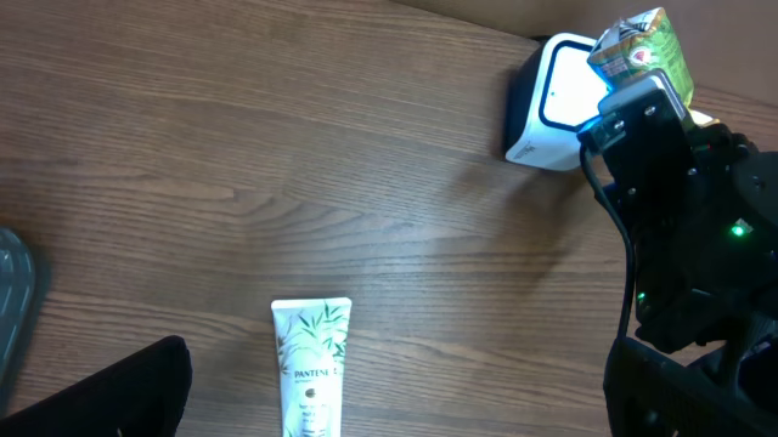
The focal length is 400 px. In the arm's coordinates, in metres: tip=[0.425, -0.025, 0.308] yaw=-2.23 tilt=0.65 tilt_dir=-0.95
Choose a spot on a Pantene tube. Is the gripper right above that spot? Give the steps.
Pantene tube: at (311, 319)
Where the gripper would land: (325, 301)
Gap right in the image ≈ -0.013 m
Gap up in the image ≈ -0.018 m
Image right, in the arm's axes = (cos(yaw), sin(yaw)) = (cos(-2.23), sin(-2.23)) = (-0.612, -0.790)
Image up, in the arm's axes = (-sin(yaw), cos(yaw)) = (0.790, -0.612)
Move = gap right × image right + gap up × image up = -0.013 × (-0.612, -0.790) + (-0.018) × (0.790, -0.612) = (-0.006, 0.021) m
Goal = tip + move = (0.425, -0.025) + (-0.006, 0.021) = (0.419, -0.004) m
Distance to move = √((-0.006)² + 0.021²) = 0.022 m
Lined up (within 0.02 m)? 0.022 ≥ 0.02, so no
